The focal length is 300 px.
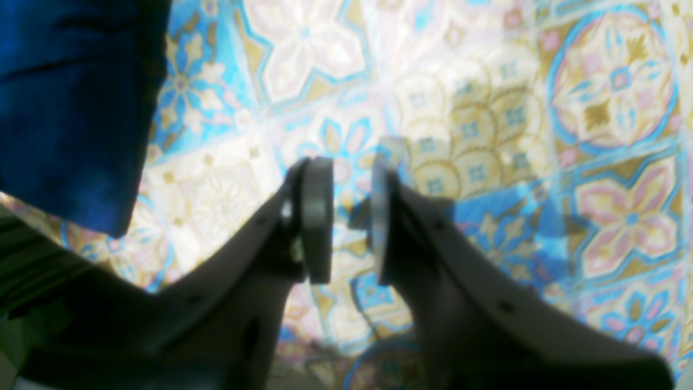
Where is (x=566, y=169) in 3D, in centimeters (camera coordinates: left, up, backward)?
(-14.2, 1.7, -19.0)

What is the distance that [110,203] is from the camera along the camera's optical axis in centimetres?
20.2

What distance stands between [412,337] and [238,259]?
19.0 centimetres

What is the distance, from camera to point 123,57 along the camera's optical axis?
0.177 m

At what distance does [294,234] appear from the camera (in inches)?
3.67

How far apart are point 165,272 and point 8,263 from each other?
161 millimetres

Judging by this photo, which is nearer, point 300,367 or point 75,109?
point 75,109

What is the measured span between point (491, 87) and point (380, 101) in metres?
0.069

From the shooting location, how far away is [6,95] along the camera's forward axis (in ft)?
0.588

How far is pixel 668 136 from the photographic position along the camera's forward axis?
0.182 meters

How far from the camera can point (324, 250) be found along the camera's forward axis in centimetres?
9.6

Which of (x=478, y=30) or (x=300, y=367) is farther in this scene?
(x=300, y=367)

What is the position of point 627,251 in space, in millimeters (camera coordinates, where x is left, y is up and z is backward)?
(-191, -37, -198)

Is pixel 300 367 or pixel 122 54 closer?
pixel 122 54

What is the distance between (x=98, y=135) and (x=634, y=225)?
353mm

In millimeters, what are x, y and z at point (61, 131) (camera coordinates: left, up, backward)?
(178, 40, -183)

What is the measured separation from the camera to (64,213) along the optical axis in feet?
0.661

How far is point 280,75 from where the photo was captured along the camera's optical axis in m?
0.190

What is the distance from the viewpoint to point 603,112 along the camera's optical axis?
18.2cm

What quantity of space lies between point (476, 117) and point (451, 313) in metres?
0.155

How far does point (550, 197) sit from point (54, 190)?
12.95 inches
